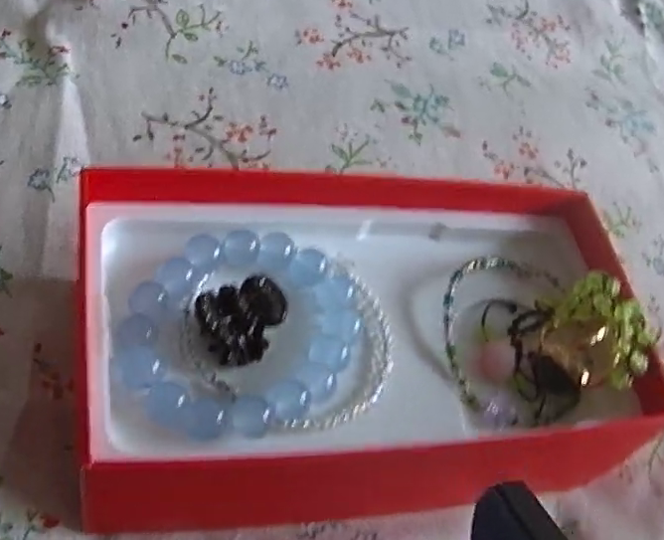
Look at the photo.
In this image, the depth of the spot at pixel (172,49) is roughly 31.8 cm.
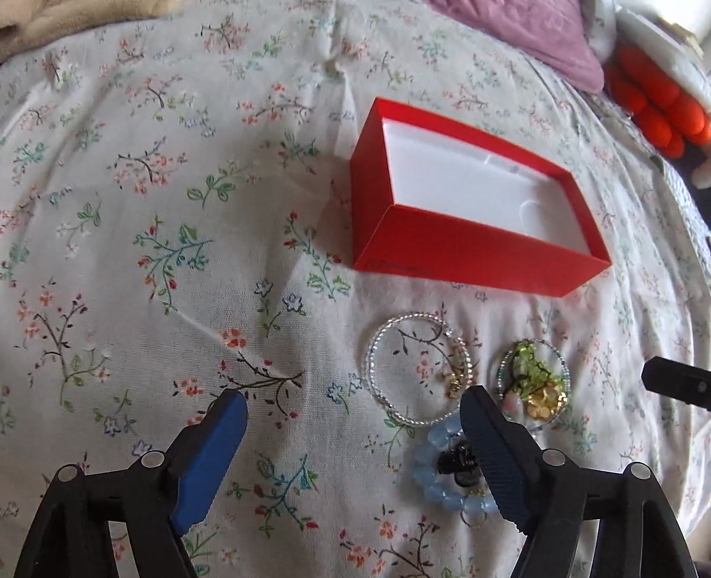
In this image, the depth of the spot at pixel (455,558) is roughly 12.8 cm.
